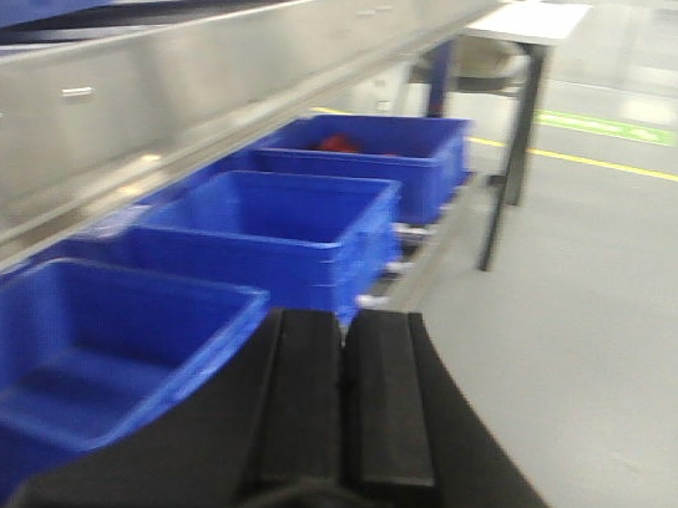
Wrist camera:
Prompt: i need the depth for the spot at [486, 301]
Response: 2083 mm.

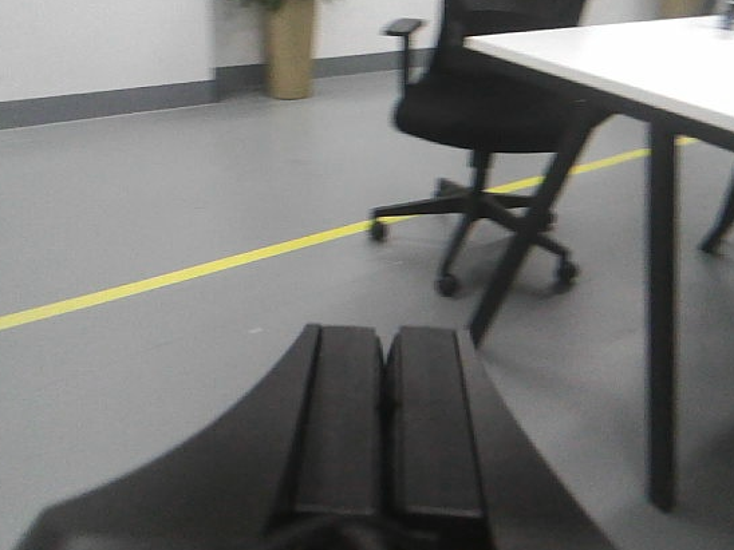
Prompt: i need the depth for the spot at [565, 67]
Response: 1079 mm.

